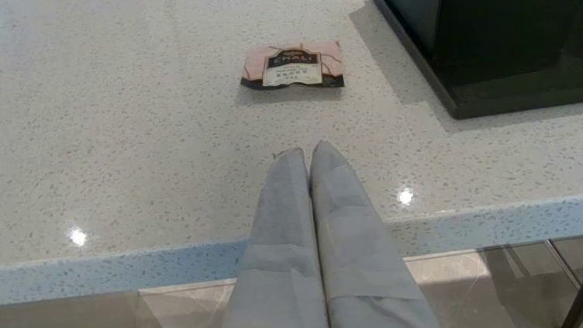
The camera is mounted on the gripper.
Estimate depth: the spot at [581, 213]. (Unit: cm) 33.4
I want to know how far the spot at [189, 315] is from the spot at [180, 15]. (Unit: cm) 90.9
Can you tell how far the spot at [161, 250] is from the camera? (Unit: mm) 308
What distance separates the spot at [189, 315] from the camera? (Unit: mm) 1273
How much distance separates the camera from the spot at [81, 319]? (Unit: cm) 90.2
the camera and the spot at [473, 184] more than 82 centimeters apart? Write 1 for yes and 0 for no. 0
